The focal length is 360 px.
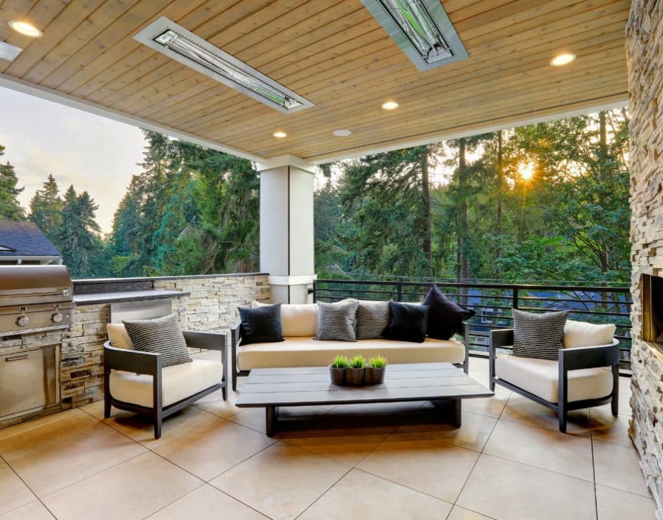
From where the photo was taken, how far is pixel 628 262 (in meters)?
6.86

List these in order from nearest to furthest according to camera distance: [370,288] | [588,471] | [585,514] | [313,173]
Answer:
[585,514], [588,471], [313,173], [370,288]

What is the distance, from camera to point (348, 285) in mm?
10070

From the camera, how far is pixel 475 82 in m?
3.06

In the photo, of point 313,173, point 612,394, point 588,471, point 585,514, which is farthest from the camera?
point 313,173

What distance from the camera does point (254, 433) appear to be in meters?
2.54

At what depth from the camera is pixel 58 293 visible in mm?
2803

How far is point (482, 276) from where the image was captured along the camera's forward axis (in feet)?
27.2

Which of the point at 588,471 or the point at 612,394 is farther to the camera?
the point at 612,394

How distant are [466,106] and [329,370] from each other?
285cm

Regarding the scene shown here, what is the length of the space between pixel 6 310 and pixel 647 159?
4194 millimetres

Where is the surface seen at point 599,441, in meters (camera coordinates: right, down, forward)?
(1.79, 1.21, 2.39)

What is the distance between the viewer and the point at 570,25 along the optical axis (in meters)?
2.30

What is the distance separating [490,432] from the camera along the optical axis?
254 centimetres

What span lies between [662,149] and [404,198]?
7398mm

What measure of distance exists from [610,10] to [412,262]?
22.8ft

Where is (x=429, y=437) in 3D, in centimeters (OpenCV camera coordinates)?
(67, 122, 246)

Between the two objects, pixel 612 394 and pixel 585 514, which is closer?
pixel 585 514

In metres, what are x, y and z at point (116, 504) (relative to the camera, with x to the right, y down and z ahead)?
(-1.07, 1.22, 1.79)

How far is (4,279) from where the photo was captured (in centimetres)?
256

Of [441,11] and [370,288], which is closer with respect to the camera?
[441,11]

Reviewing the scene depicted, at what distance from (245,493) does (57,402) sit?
1995 mm

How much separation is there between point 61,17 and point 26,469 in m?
2.72
